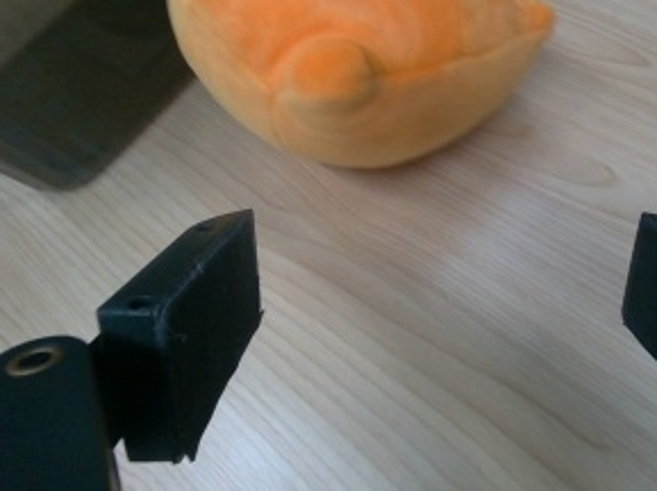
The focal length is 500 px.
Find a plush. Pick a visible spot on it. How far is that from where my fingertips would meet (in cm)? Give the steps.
Where the fingertips would meet: pixel (431, 246), depth ≈ 11.2 cm
Plush: pixel (362, 46), depth ≈ 14.7 cm
Ahead = object depth − fingertip depth = 14.7 − 11.2 = 3.5 cm
Right of the fingertips ≈ -1.8 cm
Down from the fingertips ≈ -5.7 cm
Straight-line distance = √(ahead² + right² + down²) = √(3.5² + (-1.8)² + (-5.7)²) = 6.9 cm
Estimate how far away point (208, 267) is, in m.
0.08
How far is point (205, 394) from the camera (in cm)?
7.6
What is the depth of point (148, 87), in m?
0.27
